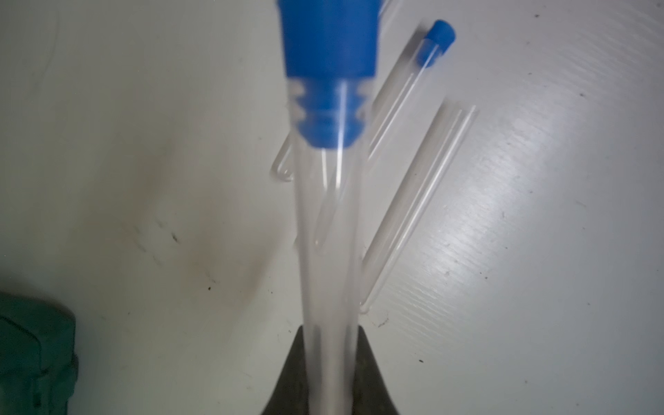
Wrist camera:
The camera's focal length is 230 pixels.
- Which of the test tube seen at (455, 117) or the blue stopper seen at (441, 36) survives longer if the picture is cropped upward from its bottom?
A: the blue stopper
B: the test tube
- A
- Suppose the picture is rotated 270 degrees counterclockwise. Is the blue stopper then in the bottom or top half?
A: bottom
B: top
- A
